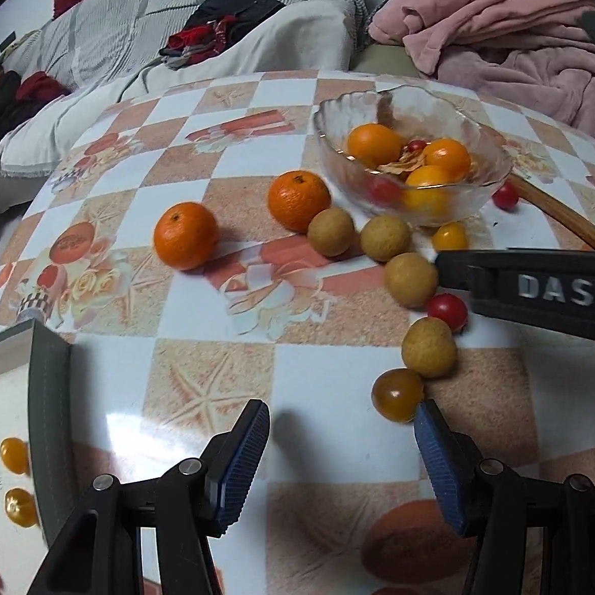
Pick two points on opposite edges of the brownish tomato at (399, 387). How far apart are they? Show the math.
Physical size ≈ 2.3 cm
Edge pixels: (384, 417), (410, 369)
Size in the image = √((410 − 384)² + (417 − 369)²) = 55 px
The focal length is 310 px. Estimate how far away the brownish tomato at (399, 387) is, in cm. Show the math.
Depth = focal length × physical size ÷ size in the image = 310 × 2.3 ÷ 55 = 13.0 cm
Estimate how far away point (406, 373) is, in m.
0.129
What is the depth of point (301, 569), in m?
0.101
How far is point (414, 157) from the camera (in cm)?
18.0
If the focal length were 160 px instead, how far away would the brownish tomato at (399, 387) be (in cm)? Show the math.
Depth = focal length × physical size ÷ size in the image = 160 × 2.3 ÷ 55 = 6.7 cm
